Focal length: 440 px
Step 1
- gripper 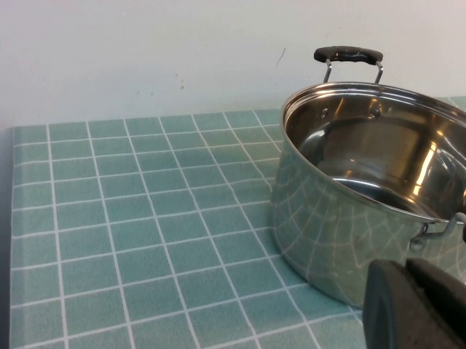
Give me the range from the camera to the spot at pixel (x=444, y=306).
88mm

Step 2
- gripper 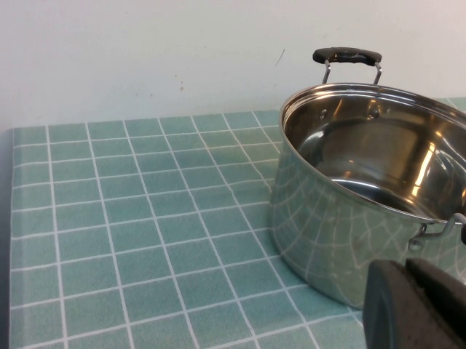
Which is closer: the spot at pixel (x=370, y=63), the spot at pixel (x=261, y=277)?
the spot at pixel (x=261, y=277)

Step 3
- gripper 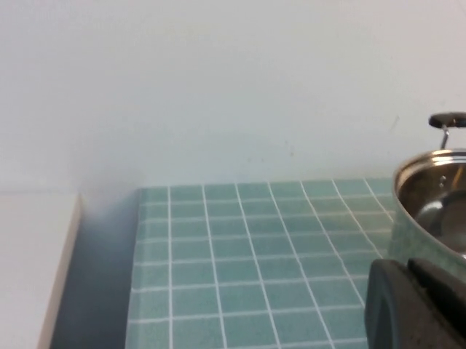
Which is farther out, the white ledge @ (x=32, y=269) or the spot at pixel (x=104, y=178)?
the spot at pixel (x=104, y=178)

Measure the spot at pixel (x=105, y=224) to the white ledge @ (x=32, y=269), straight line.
179mm

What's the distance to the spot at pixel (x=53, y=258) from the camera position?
506mm

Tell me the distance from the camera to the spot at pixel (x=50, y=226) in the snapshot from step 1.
445mm

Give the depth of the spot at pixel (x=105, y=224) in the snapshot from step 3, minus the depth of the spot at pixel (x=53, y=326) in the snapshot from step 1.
306mm

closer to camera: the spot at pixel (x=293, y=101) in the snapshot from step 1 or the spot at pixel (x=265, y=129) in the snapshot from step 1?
the spot at pixel (x=293, y=101) in the snapshot from step 1

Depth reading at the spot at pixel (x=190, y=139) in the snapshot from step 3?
615mm

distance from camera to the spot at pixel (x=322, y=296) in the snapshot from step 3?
464mm

